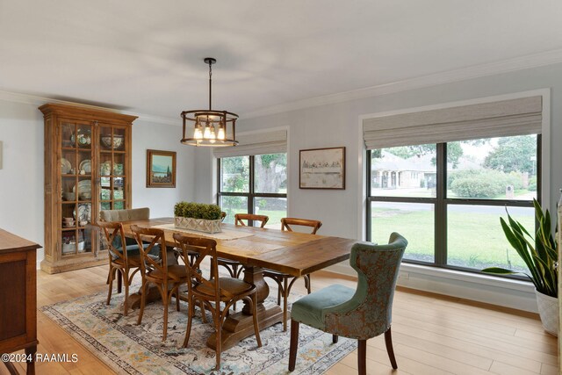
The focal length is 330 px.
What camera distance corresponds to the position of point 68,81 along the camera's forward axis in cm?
369

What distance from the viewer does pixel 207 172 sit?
20.0ft

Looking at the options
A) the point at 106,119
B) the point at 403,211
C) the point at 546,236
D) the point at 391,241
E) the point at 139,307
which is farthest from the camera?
the point at 106,119

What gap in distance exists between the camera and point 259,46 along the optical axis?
9.11 feet

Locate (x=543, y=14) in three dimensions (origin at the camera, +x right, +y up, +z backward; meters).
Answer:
(1.81, 1.19, -2.27)

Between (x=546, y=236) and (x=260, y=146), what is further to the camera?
(x=260, y=146)

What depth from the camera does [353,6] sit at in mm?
2154

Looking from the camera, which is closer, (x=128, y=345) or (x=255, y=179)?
(x=128, y=345)

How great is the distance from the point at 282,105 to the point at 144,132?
2.42 meters

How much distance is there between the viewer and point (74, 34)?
8.30ft

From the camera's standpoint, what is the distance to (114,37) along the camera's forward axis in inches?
101

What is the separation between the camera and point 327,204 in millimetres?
4461

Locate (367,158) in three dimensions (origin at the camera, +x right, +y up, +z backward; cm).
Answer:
(111, 37, -423)

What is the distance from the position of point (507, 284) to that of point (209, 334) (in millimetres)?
2868

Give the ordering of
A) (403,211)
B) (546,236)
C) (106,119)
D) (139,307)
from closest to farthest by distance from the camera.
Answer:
(546,236)
(139,307)
(403,211)
(106,119)

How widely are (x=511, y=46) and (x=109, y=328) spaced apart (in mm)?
4160

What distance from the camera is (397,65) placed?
127 inches

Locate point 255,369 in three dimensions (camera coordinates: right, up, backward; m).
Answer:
(-0.17, -1.20, -2.18)

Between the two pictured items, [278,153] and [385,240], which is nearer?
[385,240]

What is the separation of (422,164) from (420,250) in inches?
39.8

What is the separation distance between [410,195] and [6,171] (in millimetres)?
5087

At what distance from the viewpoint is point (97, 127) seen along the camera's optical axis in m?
4.71

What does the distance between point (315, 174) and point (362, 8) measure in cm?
256
